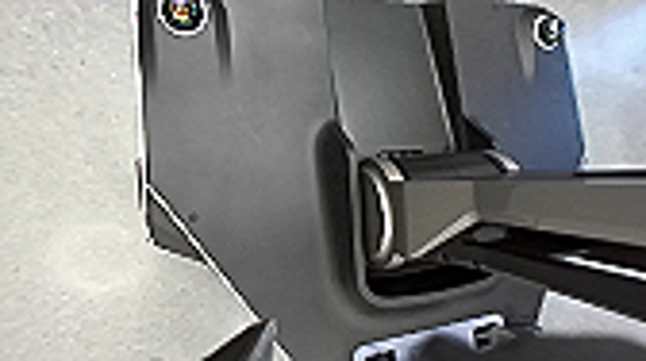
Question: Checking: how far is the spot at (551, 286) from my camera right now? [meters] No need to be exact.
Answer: 0.21

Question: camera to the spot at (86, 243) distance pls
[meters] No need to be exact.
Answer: 0.63

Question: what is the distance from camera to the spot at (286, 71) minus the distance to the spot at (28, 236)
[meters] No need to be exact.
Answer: -0.19

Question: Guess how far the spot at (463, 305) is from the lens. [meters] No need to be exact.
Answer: 0.46

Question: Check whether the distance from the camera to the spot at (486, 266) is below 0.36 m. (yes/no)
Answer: yes

